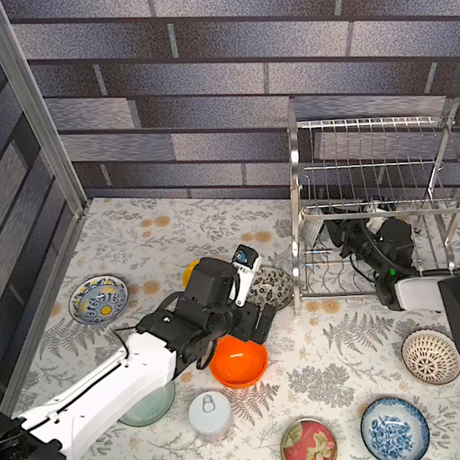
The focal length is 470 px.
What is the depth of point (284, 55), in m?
0.970
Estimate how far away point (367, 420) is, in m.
0.842
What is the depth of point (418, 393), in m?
0.910
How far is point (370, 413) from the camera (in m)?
0.848
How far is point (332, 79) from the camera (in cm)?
102.0
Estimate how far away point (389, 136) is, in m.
1.136
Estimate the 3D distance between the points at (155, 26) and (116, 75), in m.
0.148
